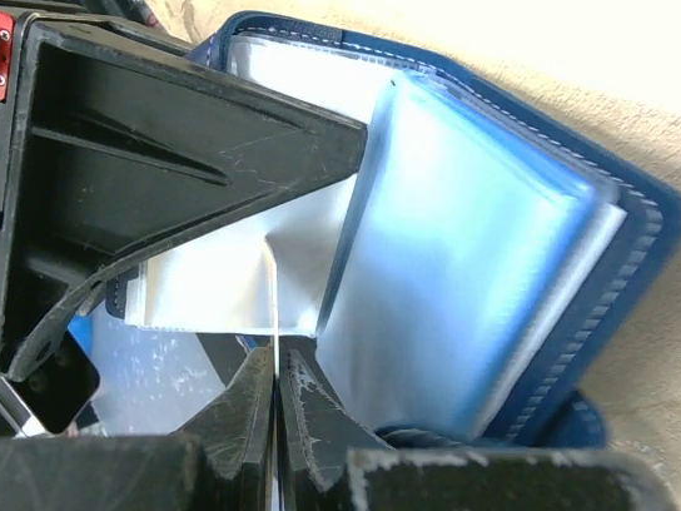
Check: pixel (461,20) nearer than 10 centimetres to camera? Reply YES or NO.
NO
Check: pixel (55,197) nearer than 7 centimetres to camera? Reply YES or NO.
NO
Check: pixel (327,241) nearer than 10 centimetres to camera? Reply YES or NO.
NO
